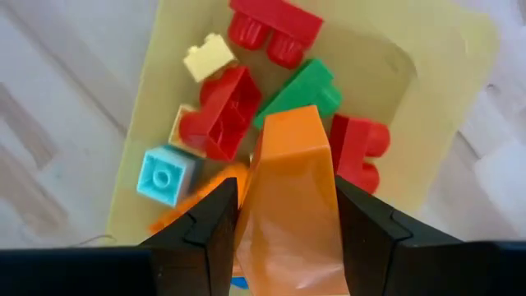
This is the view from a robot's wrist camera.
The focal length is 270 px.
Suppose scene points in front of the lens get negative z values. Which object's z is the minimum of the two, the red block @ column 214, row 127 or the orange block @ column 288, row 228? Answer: the red block
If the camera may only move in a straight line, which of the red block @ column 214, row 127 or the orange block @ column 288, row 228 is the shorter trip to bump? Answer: the orange block
